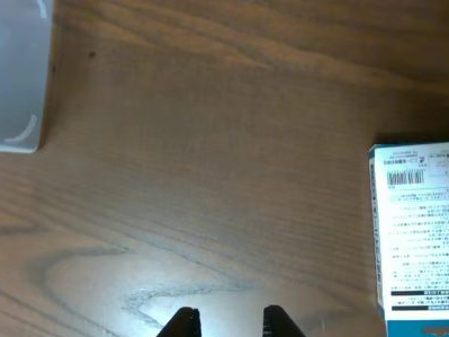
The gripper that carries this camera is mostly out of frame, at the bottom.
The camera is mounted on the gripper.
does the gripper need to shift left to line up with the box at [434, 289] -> No
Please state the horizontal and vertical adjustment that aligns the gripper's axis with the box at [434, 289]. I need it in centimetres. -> Right 15.3cm, down 9.8cm
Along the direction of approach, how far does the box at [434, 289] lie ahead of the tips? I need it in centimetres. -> About 14.5cm
